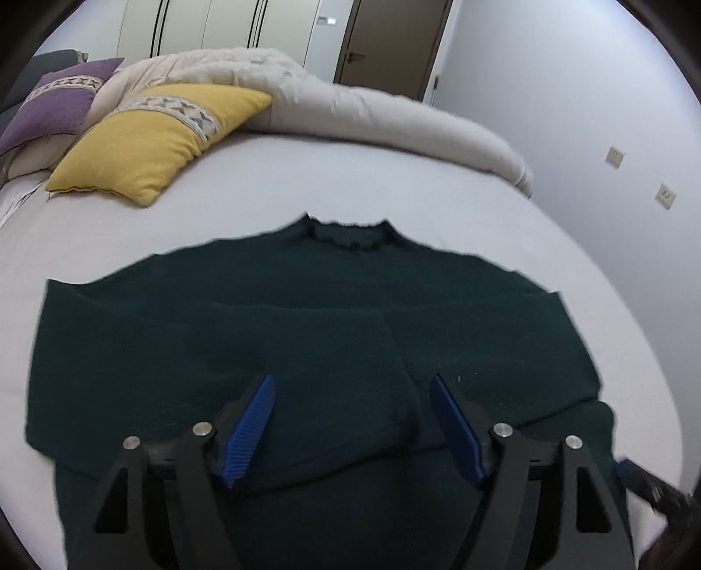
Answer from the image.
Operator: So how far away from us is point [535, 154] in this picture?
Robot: About 105.8 centimetres.
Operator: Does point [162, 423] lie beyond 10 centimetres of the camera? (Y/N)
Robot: Y.
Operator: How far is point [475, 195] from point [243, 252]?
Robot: About 46.2 centimetres.
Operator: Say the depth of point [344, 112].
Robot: About 49.5 centimetres.
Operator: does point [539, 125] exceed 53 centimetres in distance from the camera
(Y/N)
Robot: Y.
